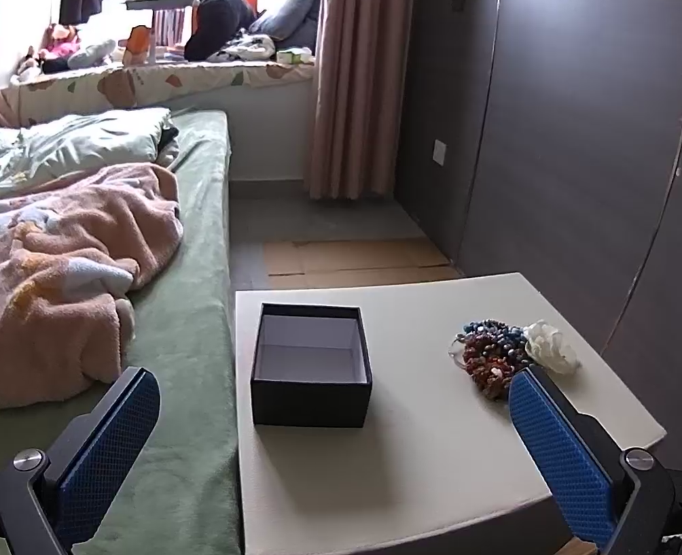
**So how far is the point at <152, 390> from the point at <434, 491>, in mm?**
approximately 290 mm

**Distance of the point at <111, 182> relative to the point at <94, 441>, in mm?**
approximately 717 mm

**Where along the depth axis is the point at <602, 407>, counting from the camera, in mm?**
approximately 390 mm

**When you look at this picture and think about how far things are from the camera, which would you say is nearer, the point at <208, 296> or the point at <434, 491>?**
the point at <434, 491>

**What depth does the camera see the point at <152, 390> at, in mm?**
approximately 105 mm

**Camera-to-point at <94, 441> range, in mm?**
approximately 74 mm

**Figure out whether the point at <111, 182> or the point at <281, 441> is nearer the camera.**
the point at <281, 441>

